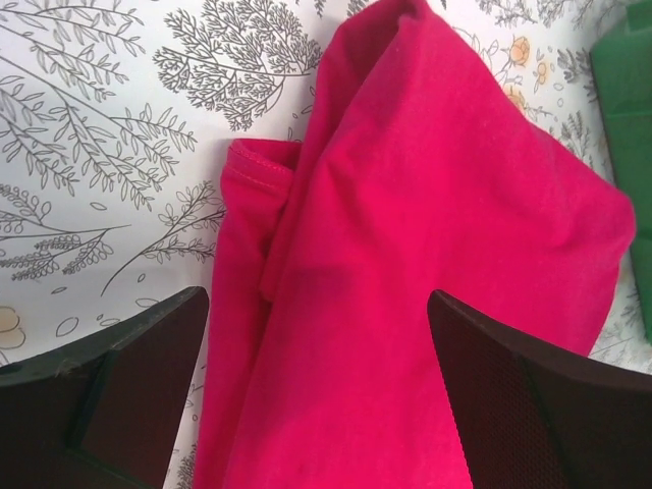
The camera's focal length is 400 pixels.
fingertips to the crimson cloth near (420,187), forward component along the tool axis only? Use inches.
around 2.4 in
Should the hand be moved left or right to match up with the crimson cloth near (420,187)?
right
